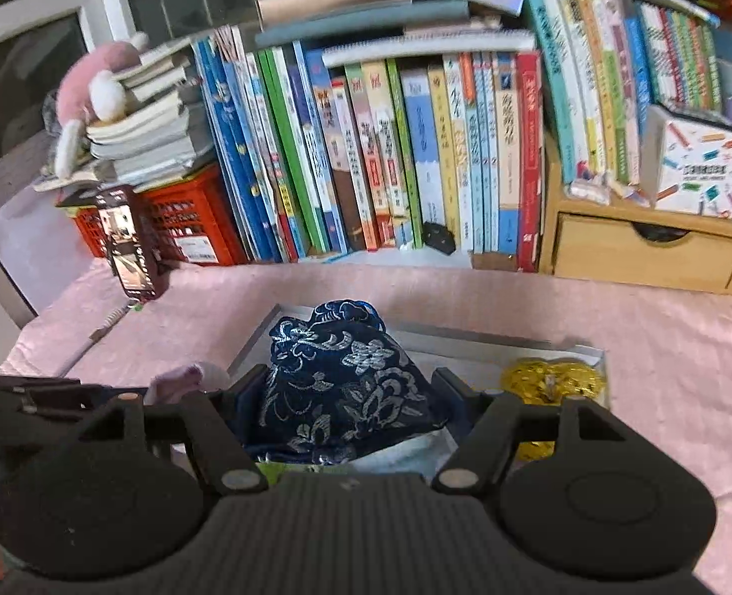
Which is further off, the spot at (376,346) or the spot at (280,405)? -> The spot at (376,346).
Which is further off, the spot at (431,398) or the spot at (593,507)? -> The spot at (431,398).
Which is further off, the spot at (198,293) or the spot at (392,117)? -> The spot at (198,293).
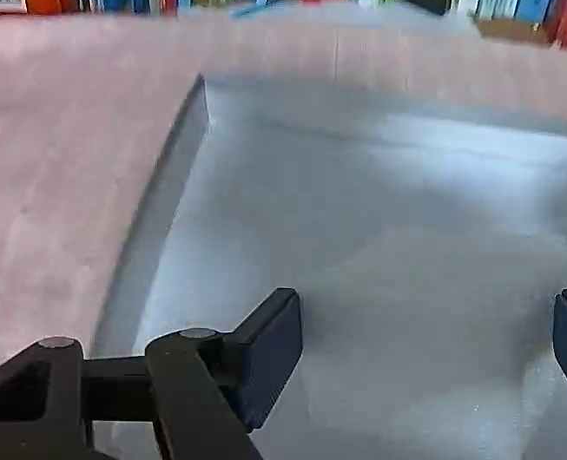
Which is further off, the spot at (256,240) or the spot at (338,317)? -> The spot at (256,240).
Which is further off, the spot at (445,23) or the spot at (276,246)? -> The spot at (445,23).
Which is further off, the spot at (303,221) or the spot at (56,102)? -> The spot at (56,102).
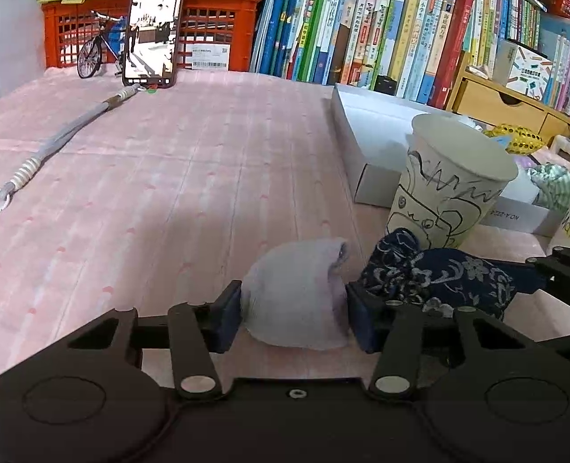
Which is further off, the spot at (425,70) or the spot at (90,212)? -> The spot at (425,70).
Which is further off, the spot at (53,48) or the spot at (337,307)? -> The spot at (53,48).
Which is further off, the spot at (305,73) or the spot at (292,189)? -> The spot at (305,73).
